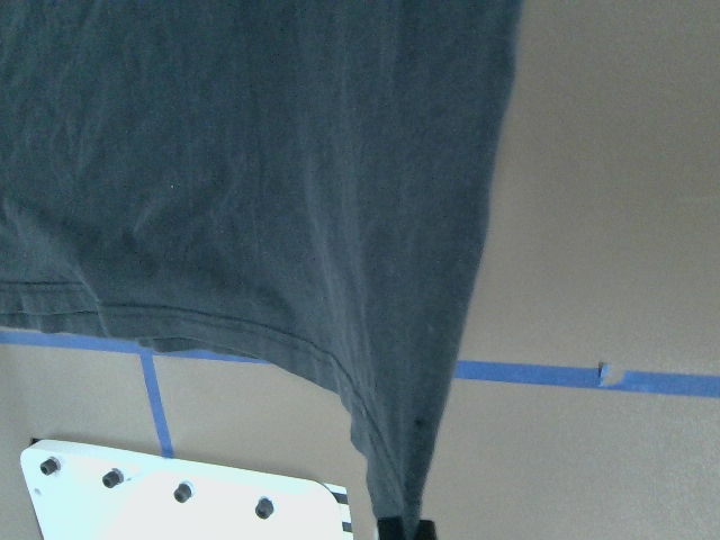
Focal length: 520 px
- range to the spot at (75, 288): 32 centimeters.
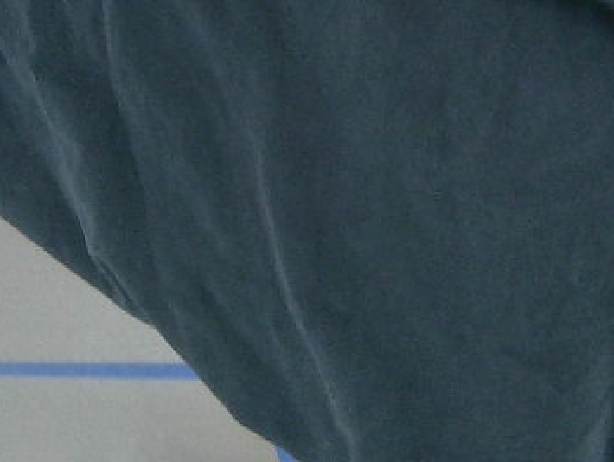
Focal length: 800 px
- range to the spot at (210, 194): 37 centimeters.
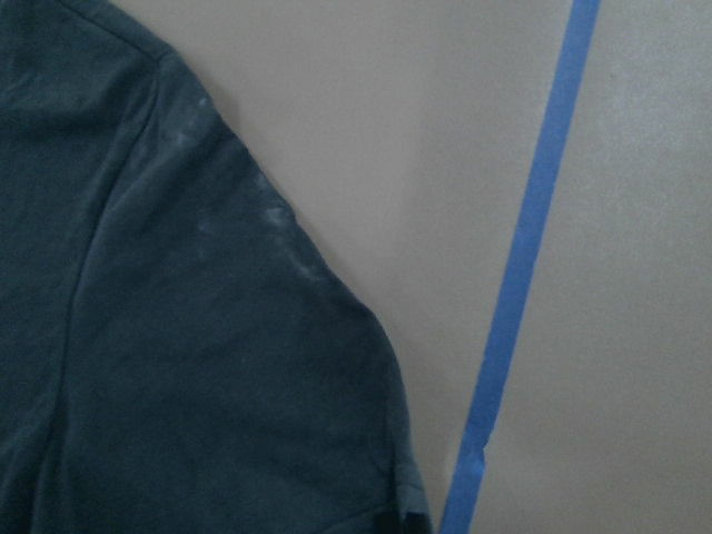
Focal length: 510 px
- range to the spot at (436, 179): 21 centimeters.
